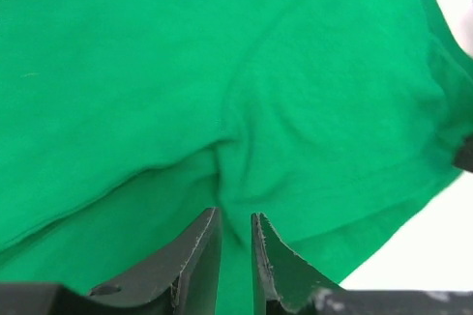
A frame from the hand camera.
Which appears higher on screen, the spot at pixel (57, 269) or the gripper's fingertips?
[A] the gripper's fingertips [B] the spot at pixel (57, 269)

A

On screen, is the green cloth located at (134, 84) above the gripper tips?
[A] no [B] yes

B

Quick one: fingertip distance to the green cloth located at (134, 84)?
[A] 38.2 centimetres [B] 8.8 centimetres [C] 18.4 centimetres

B

